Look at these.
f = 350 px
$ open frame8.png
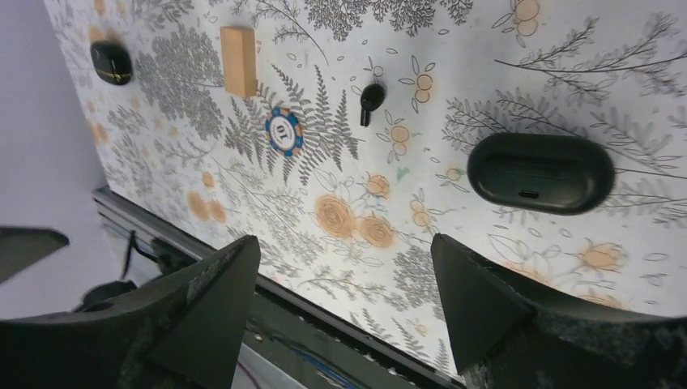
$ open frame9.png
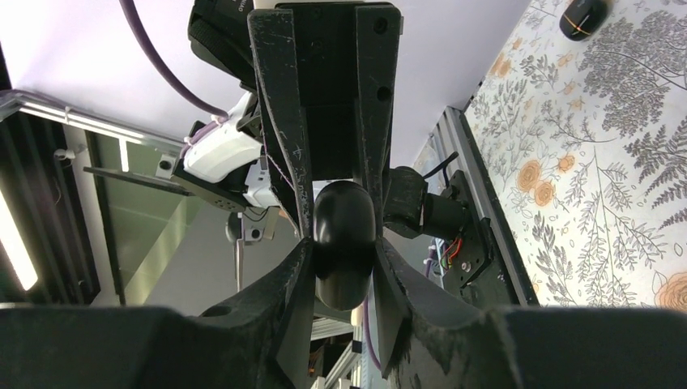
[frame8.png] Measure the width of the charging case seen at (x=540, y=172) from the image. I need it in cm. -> 3.8 cm
